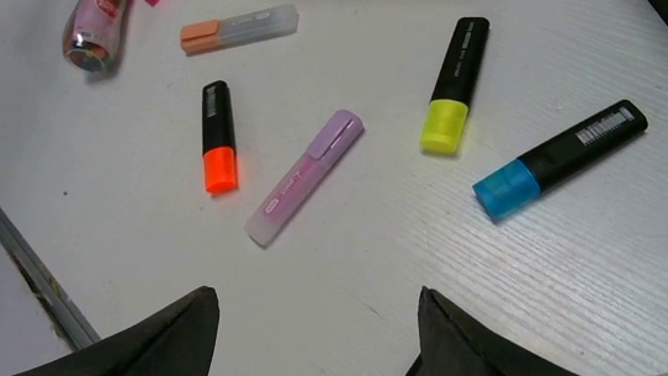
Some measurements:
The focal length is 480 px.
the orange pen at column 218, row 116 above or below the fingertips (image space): above
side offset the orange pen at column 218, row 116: 4 in left
